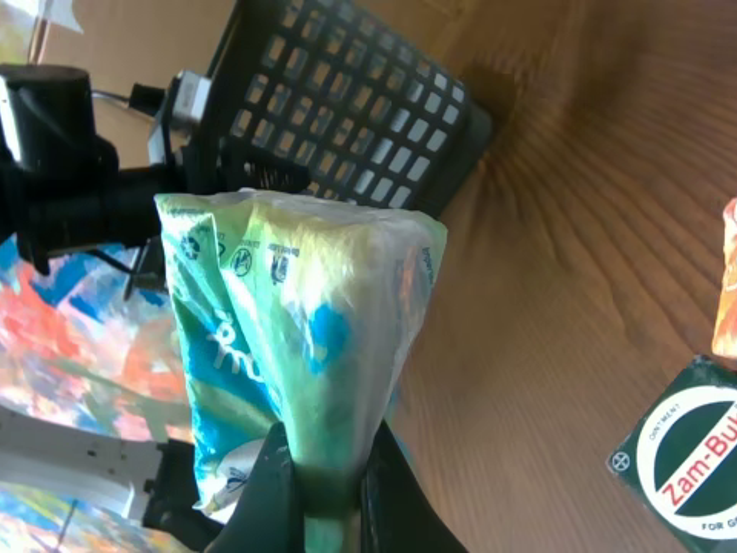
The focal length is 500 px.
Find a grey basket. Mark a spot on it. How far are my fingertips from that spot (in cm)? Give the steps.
Where the fingertips would meet: pixel (312, 457), depth ~ 9.5 cm
Grey basket: pixel (343, 100), depth ~ 45.9 cm
Ahead = object depth - fingertip depth = 45.9 - 9.5 = 36.4 cm
Right of the fingertips ~ 2.8 cm
Down from the fingertips ~ -19.5 cm
Total distance = sqrt(ahead**2 + right**2 + down**2) = sqrt(36.4**2 + 2.8**2 + (-19.5)**2) = 41.4 cm
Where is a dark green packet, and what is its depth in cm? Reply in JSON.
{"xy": [708, 460], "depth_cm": 18.4}
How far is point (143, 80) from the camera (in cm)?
85.2
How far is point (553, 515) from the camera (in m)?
0.264
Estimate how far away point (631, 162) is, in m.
0.315
